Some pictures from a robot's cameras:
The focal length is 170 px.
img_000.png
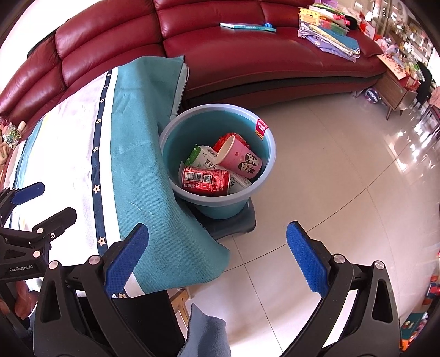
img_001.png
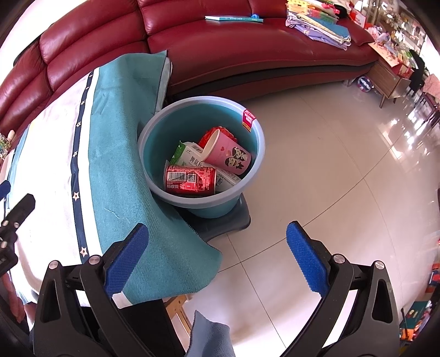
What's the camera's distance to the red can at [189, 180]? Looks like 29.3 centimetres.
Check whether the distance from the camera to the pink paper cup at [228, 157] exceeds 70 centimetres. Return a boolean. false
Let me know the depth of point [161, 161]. It's about 37.8 centimetres away.
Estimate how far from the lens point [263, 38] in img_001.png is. Approximately 52.4 centimetres.
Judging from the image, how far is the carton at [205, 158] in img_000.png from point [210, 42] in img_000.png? Straight line: 59.5 centimetres.
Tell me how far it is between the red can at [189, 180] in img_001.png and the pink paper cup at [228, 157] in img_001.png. Approximately 8.4 centimetres.
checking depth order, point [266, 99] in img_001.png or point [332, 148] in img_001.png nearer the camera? Point [332, 148] in img_001.png is nearer the lens.
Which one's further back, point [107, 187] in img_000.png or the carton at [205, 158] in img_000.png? The carton at [205, 158] in img_000.png lies farther out.
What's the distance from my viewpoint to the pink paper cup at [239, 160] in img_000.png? The camera is 34.1 centimetres from the pink paper cup at [239, 160] in img_000.png.
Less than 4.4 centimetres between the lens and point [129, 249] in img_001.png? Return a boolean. false
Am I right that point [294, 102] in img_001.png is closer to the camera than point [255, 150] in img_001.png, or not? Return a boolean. false
